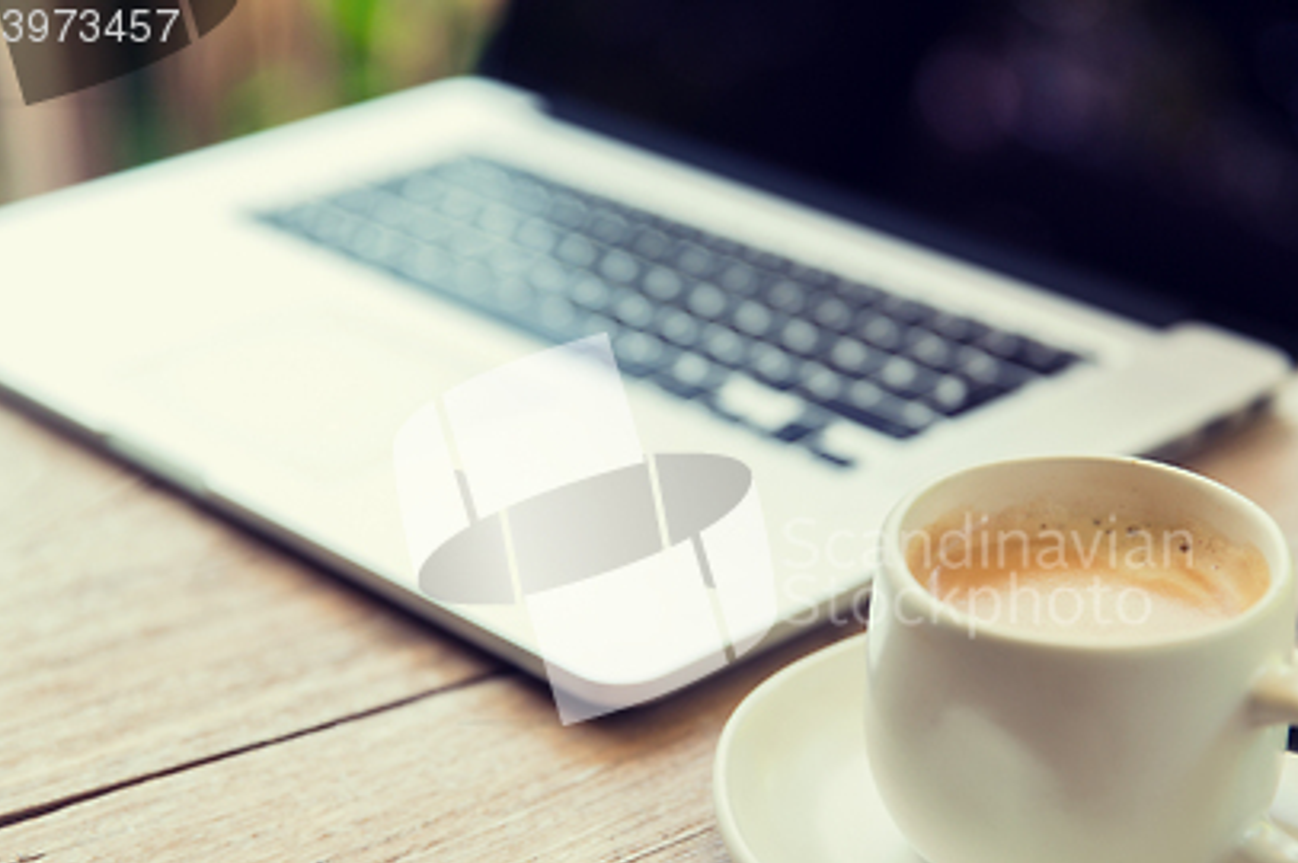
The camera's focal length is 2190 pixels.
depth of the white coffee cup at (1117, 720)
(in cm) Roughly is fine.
About 38 centimeters

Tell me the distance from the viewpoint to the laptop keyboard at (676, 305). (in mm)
About 647 millimeters

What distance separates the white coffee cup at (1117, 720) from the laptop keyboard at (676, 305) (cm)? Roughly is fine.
About 30 centimeters

